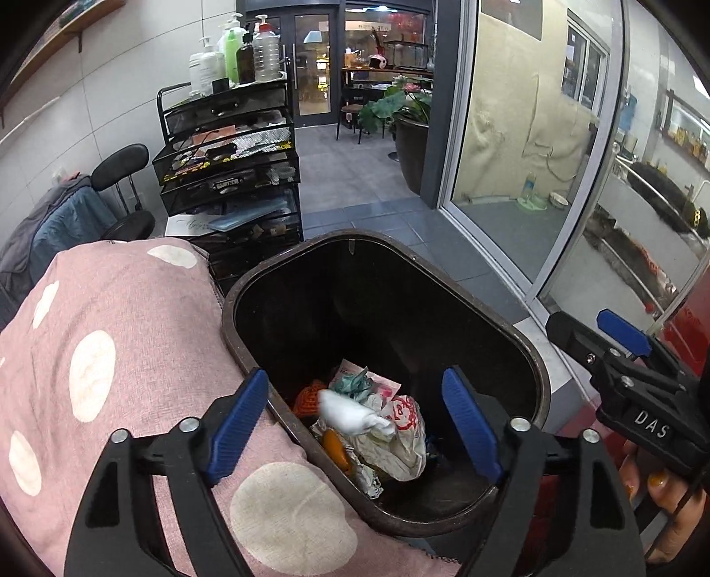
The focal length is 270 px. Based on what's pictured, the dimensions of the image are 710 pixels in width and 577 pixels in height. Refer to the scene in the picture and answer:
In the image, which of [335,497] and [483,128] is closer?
[335,497]

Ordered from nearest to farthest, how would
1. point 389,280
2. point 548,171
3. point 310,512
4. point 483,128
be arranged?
point 310,512 → point 389,280 → point 483,128 → point 548,171

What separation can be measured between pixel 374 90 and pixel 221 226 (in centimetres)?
334.0

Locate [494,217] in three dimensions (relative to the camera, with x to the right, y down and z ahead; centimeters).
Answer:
(84.7, -49.7, 147.2)

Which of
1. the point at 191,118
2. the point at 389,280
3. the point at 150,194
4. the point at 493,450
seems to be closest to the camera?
the point at 493,450

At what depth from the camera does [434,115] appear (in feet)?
3.97

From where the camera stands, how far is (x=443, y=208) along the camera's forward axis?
5.182ft

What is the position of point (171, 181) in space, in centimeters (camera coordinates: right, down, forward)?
(-40.8, -25.8, 45.9)

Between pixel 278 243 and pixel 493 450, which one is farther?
pixel 278 243

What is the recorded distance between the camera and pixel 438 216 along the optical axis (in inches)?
61.27

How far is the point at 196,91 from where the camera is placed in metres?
0.45

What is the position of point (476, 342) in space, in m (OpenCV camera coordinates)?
(0.128, 0.048, 0.268)

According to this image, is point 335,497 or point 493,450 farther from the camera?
point 335,497

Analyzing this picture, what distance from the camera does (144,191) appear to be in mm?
887

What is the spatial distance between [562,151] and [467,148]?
1047mm

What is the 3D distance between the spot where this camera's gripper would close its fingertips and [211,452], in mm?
83

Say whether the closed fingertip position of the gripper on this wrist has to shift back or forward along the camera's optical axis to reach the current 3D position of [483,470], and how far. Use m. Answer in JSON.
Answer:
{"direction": "back", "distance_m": 0.063}

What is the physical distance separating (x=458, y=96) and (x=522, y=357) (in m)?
1.40

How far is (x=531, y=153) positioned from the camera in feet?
4.62

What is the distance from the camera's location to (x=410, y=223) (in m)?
1.51

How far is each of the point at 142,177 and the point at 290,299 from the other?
1151 mm

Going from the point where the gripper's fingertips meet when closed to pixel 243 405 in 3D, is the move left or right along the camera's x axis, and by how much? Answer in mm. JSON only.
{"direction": "left", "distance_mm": 38}

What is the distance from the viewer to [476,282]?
3.874 feet

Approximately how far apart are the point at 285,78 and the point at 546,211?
1.96 metres

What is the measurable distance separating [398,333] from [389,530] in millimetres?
269

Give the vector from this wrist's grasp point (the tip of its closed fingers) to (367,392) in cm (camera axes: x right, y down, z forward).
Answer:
(1.6, 10.2, 25.2)

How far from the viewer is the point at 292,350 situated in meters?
0.37
